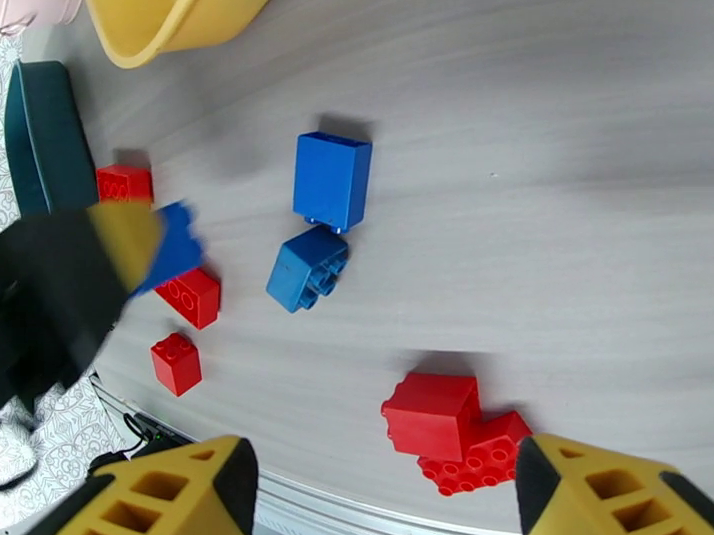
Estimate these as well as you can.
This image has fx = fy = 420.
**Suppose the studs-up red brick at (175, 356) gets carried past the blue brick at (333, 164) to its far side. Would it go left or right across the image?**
right

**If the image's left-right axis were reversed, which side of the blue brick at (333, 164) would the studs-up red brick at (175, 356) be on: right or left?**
right

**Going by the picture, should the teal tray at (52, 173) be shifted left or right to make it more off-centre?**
left

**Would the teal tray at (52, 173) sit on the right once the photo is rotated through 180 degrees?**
yes

